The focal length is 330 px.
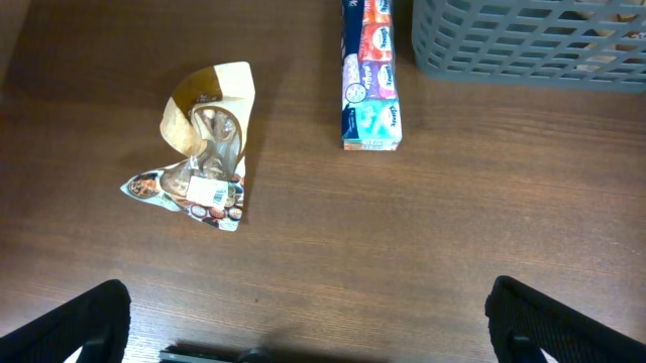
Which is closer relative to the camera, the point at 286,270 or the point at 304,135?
the point at 286,270

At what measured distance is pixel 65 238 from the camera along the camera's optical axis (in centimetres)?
45.0

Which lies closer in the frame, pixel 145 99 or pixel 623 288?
pixel 623 288

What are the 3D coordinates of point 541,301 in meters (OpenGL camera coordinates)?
(0.048, -0.027, -0.072)

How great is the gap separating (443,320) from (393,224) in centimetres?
13.0

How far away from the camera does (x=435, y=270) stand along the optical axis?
16.20 inches

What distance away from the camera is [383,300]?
407 mm

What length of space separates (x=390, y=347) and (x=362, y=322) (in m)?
0.043

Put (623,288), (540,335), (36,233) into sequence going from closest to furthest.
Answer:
1. (540,335)
2. (623,288)
3. (36,233)

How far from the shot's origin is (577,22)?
0.989 feet

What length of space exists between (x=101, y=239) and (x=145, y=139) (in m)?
0.151

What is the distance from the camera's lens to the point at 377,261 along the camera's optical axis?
1.372 ft

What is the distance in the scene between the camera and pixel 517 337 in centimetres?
8.1

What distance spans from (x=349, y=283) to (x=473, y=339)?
6.36 inches

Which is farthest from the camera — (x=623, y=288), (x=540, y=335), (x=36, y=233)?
(x=36, y=233)

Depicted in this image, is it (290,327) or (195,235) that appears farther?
(195,235)

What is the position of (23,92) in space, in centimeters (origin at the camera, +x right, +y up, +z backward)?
(-46.9, 14.0, -50.7)

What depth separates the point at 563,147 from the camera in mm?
436

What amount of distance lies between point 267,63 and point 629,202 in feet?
1.717

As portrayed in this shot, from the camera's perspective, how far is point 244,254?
430mm

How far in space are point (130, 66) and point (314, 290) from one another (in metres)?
0.439

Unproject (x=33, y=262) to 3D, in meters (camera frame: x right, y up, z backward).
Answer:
(-0.398, -0.111, -0.445)

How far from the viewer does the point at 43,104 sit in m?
0.500
